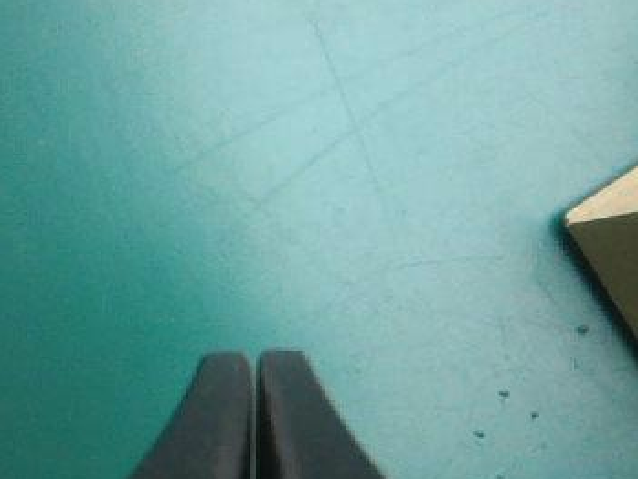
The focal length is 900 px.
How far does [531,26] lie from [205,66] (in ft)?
0.33

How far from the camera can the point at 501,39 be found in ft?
0.92

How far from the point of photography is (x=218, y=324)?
0.886ft

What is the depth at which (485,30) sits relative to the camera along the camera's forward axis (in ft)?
0.92

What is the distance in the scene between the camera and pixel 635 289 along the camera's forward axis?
0.865ft

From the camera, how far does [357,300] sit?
0.27 meters

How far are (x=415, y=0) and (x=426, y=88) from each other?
28 mm

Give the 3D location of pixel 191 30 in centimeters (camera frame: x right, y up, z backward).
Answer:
(-3.9, 6.4, -27.2)

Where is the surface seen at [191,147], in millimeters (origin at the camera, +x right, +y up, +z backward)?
(-39, 28, -271)

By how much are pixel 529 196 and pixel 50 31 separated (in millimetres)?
154

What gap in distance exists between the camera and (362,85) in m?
0.28

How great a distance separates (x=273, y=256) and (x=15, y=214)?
3.08 inches

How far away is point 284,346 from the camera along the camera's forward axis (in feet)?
0.89

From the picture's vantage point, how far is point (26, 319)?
0.869 feet

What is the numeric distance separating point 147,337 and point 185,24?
0.314 ft

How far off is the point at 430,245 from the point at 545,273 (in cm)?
3.5

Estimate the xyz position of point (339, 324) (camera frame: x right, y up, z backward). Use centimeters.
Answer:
(0.6, -2.5, -27.3)

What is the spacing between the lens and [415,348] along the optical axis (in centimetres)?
27.5
